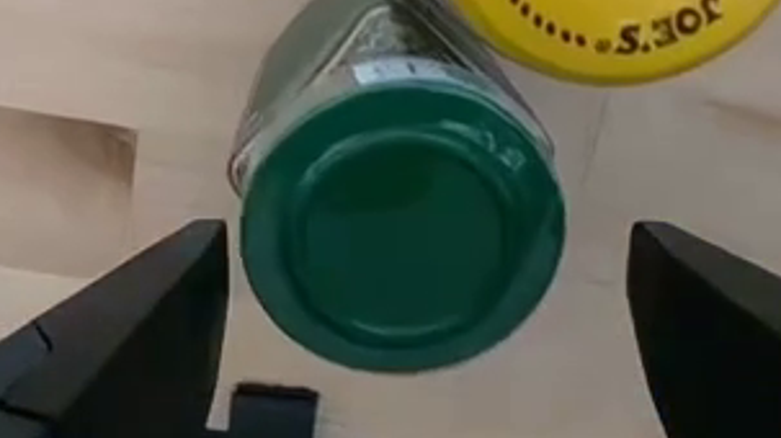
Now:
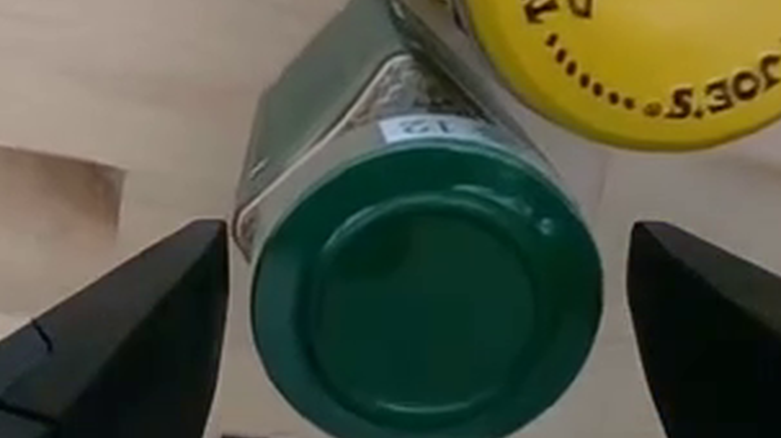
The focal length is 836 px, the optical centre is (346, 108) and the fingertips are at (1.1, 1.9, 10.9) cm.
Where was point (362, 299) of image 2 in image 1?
[341, 228]
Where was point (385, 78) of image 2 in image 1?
[365, 28]
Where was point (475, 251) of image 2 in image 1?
[444, 181]
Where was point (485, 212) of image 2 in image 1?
[452, 145]
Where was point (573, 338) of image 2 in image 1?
[538, 262]
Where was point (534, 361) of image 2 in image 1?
[505, 285]
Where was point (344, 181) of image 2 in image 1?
[320, 121]
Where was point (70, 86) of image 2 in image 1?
[83, 52]
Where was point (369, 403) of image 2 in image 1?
[354, 327]
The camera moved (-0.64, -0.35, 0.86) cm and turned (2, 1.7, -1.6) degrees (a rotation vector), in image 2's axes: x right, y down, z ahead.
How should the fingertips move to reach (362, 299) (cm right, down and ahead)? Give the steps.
Match in image 1: (341, 228)
Lens distortion: small
With the camera's turn undone = (341, 228) rotated by (-2, -1.7, 1.6) degrees = (312, 258)
Disparity in x = 312 - 362 = -50 px
Pixels from centre = 312 - 346 = -34 px
Depth = (focal length * move right - pixels from centre * move ahead) / disparity = (836 * (-0.64) - (-34) * 0.86) / (-50) = (-535.04 - (-29.24)) / (-50) = -505.8 / (-50) = 10.1 cm
Right of the camera = (x - centre x) * depth / focal length = (362 - 346) * 10.1 / 836 = 0.2 cm
Down from the camera = (y - centre y) * depth / focal length = (299 - 108) * 10.1 / 836 = 2.3 cm
From the fingertips = (right, down, depth) - fingertips = (0.2, 2.3, 10.1) - (1.1, 1.9, 10.9) = (-0.9, 0.4, -0.8) cm
Is that point where the fingertips would close? yes
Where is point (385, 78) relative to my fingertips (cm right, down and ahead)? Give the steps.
Match in image 1: (365, 28)
Lens distortion: small
With the camera's turn undone = (365, 28) rotated by (-2, -1.7, 1.6) degrees = (342, 58)
Disparity in x = 342 - 385 = -43 px
Pixels from centre = 342 - 346 = -4 px
Depth = (focal length * move right - pixels from centre * move ahead) / disparity = (836 * (-0.64) - (-4) * 0.86) / (-43) = (-535.04 - (-3.44)) / (-43) = -531.6 / (-43) = 12.4 cm
Right of the camera = (x - centre x) * depth / focal length = (385 - 346) * 12.4 / 836 = 0.6 cm
Down from the camera = (y - centre y) * depth / focal length = (78 - 108) * 12.4 / 836 = -0.4 cm
From the fingertips = (right, down, depth) - fingertips = (0.6, -0.4, 12.4) - (1.1, 1.9, 10.9) = (-0.5, -2.3, 1.5) cm
Is that point where the fingertips would close? no
